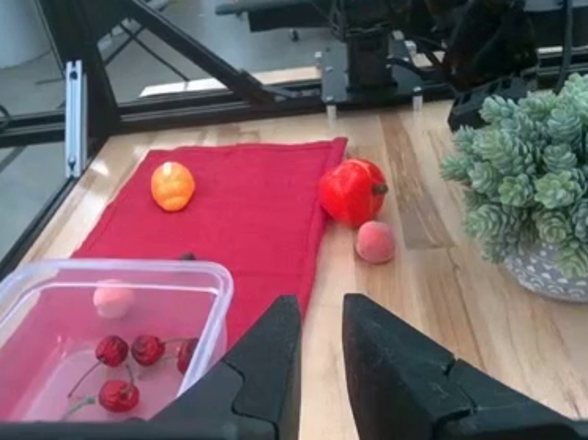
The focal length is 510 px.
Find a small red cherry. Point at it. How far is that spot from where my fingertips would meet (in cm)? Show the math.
Where the fingertips would meet: at (321, 311), depth ≈ 10.9 cm
Small red cherry: at (119, 393), depth ≈ 32.4 cm
Forward = object depth - fingertip depth = 32.4 - 10.9 = 21.5 cm
Right of the fingertips ≈ -10.8 cm
Down from the fingertips ≈ 8.9 cm
Straight-line distance = √(forward² + right² + down²) = √(21.5² + (-10.8)² + 8.9²) = 25.7 cm
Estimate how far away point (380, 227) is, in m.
0.415
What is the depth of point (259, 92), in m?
0.680
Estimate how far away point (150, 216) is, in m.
0.523
